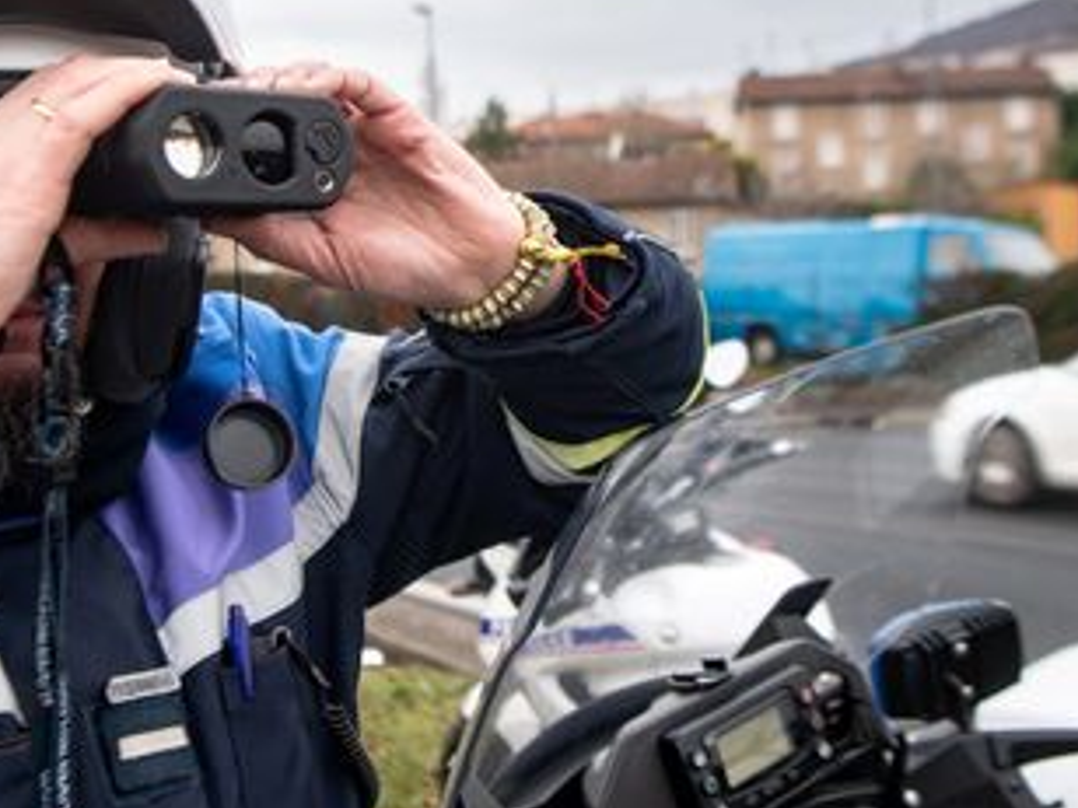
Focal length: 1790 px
- Compare the depth of the speed radar device located at (218, 155) and the spot at (190, 473). Which is farther?
= spot at (190, 473)
- Compare the depth of the spot at (162, 173) and the spot at (439, 424). Which is farther?
= spot at (439, 424)
- Give the depth of the spot at (327, 148) relative to the camera. In centimeters, please. Just the number.
= 84.5
- The speed radar device located at (218, 155) is how far from the spot at (162, 173), in centimeters? Just the number.
= 3.5
- Can you measure the spot at (327, 148) to the spot at (439, 424), in centimeters? Just the number.
= 27.0
